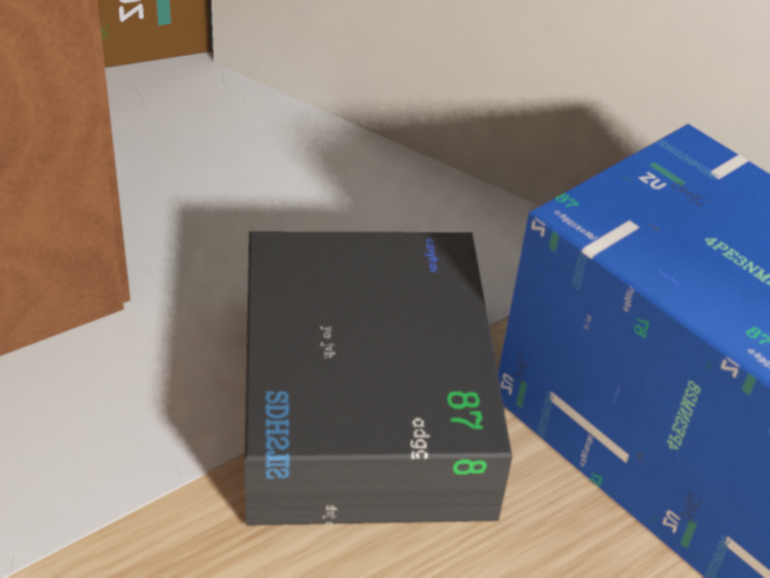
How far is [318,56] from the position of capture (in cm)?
46.1

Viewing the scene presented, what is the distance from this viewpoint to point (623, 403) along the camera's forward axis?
32.7cm

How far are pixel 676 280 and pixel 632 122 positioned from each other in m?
0.11

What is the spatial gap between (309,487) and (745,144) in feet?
0.57

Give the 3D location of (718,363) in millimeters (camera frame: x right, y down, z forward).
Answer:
(80, 18, 293)

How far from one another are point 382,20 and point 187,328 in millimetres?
132

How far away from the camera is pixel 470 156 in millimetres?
447

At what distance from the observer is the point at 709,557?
0.33 metres

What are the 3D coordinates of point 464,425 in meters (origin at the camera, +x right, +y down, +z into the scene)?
(0.021, 0.036, 0.327)

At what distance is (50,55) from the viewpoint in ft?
1.04

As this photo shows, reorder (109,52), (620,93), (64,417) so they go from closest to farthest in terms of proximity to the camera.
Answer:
(64,417), (620,93), (109,52)

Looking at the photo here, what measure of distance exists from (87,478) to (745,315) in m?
0.18

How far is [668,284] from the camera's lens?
305 millimetres

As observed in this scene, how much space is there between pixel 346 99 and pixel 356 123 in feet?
0.03

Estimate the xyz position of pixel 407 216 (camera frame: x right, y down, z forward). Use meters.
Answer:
(0.008, -0.026, 0.434)

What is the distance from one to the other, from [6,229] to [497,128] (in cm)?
17.5

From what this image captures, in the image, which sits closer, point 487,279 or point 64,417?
point 64,417

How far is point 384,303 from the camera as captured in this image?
1.174 ft

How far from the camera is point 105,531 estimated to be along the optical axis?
0.33m

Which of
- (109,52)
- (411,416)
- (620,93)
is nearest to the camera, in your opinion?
(411,416)

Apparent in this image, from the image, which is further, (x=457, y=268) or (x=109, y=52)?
(x=109, y=52)

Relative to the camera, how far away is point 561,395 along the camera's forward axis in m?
0.35

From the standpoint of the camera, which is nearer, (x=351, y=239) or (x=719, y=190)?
(x=719, y=190)
